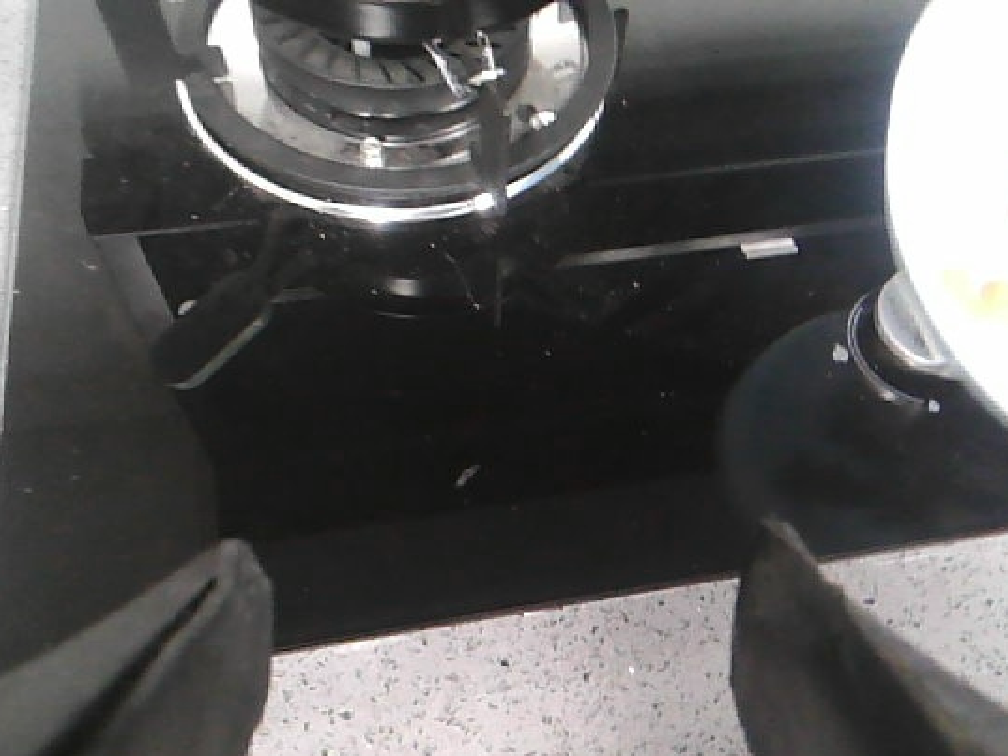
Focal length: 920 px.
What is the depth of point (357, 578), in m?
0.28
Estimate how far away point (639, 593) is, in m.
0.29
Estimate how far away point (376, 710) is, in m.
0.26
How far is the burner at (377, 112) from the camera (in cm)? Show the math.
True size ≈ 16.2 cm
Opposite edges: (184, 112), (599, 112)
Size in the image = 599 − 184 = 415 px
Distance from the camera = focal length × true size ÷ size in the image = 920 × 16.2 ÷ 415 = 35.9 cm
